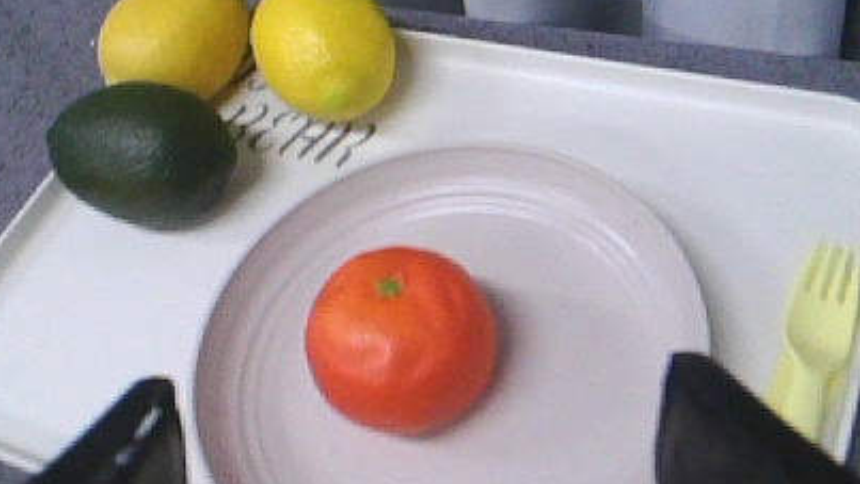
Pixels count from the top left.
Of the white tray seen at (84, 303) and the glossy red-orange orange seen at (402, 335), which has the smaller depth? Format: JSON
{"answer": "glossy red-orange orange"}

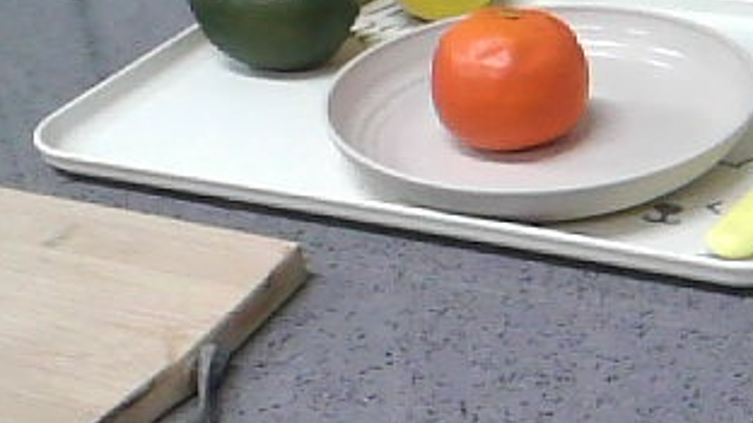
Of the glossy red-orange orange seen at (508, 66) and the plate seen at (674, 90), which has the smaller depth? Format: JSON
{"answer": "glossy red-orange orange"}

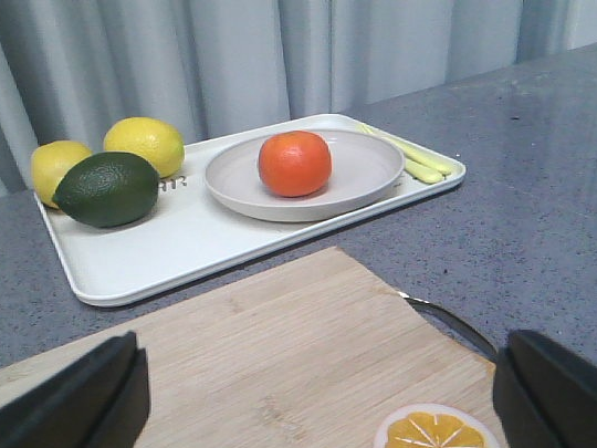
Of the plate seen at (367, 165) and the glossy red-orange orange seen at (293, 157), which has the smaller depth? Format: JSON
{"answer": "glossy red-orange orange"}

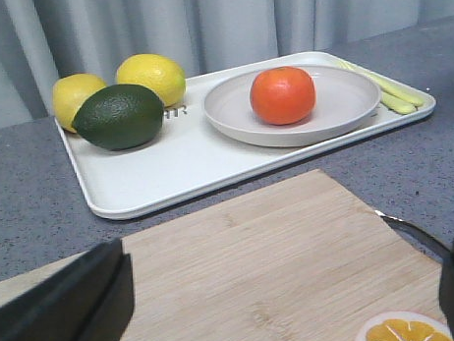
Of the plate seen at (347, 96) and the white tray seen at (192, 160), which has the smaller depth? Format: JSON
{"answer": "white tray"}

